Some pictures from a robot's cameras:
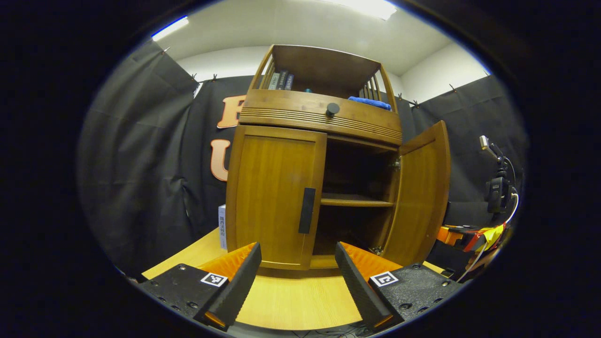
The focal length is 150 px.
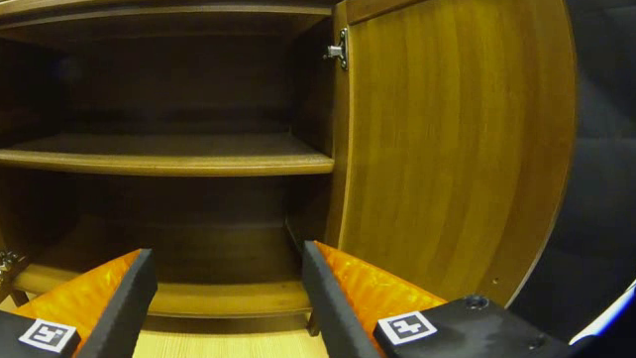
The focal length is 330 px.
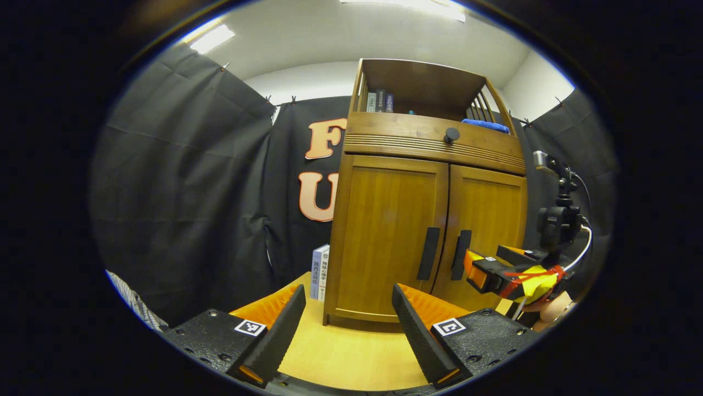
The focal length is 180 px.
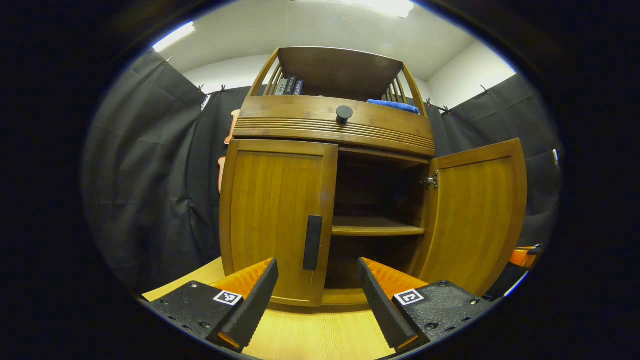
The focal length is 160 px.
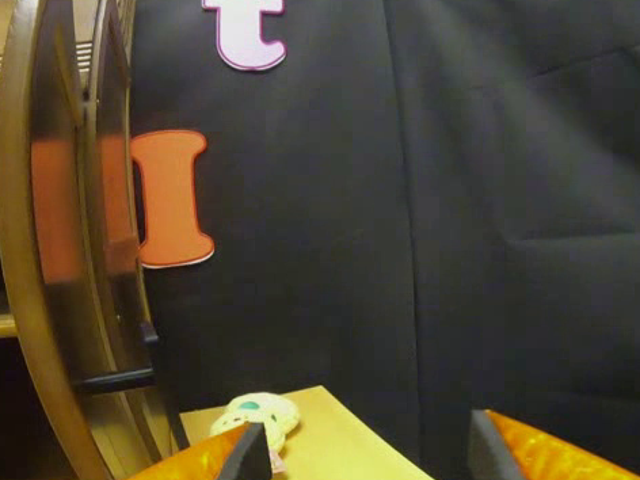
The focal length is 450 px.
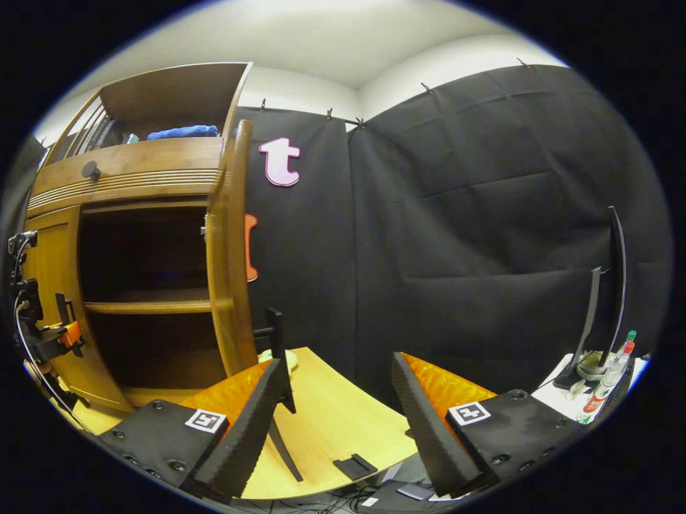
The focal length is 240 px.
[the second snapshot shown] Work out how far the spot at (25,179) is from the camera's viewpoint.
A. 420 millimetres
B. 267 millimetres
A
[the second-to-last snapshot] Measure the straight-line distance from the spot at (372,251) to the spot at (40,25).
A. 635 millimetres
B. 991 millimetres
B
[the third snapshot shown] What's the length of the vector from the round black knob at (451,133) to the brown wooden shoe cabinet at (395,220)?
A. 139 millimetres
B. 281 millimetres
B
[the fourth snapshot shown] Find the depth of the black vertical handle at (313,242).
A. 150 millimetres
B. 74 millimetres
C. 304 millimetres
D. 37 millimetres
C
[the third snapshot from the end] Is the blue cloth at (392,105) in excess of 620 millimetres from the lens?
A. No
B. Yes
A
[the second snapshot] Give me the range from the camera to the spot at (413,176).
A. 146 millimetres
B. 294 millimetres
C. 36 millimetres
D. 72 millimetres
B
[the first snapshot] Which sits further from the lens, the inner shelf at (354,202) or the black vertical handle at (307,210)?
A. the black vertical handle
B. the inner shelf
B
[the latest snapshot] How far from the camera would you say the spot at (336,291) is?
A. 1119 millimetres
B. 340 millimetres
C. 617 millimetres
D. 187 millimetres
A
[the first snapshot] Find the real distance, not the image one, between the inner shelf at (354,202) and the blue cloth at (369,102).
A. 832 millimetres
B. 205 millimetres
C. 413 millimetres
C
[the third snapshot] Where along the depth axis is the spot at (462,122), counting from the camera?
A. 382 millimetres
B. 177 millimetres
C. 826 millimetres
A
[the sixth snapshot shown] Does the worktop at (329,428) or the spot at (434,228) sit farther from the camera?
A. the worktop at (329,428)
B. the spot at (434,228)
B
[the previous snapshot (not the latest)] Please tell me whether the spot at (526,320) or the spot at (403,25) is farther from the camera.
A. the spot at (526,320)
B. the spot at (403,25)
B
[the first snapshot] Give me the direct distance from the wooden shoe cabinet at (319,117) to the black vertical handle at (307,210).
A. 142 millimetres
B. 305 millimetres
B
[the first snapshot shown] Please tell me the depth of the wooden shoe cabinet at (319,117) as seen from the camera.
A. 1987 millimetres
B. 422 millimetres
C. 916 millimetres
B
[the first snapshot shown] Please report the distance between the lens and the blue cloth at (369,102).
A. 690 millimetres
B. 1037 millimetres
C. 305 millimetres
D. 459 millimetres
D
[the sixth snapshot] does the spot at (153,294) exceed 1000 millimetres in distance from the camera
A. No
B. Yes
A
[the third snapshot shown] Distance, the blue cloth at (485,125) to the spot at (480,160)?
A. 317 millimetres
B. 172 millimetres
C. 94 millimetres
B
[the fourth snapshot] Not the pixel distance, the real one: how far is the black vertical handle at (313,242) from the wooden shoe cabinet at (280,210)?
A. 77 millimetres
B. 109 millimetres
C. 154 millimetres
B
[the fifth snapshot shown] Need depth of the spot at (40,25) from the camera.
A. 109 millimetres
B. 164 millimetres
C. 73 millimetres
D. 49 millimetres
A
